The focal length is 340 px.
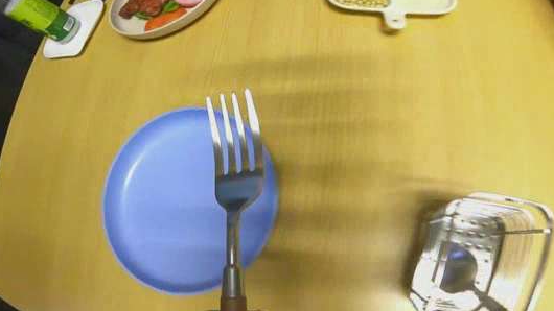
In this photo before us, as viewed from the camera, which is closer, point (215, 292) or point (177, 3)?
point (215, 292)

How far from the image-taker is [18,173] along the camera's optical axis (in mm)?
459

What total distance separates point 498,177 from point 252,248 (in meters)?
0.240

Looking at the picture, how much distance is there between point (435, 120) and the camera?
0.302 metres

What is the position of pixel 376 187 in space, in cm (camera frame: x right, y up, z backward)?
(9.1, -3.1, -30.0)

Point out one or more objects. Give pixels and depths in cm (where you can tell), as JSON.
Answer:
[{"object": "blue plate", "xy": [157, 212], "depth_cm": 35.2}, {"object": "wire cutlery holder", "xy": [485, 265]}, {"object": "fork", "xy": [235, 197], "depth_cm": 16.6}, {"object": "counter", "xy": [353, 97], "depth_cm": 33.3}]

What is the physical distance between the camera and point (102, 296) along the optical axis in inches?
13.78

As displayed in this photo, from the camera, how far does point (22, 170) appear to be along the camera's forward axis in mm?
456

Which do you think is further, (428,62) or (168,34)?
(168,34)

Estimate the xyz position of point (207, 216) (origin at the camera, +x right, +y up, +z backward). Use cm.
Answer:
(-7.0, -7.0, -33.5)

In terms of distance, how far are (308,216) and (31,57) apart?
1.045 m

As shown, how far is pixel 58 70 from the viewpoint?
1.661 ft

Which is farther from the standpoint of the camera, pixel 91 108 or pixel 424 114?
pixel 91 108

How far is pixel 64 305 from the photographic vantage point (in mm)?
364

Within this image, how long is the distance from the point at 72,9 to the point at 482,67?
27.76 inches

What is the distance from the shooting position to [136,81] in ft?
1.408

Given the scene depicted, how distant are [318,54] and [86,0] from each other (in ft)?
1.803

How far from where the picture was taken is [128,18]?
47.1 cm
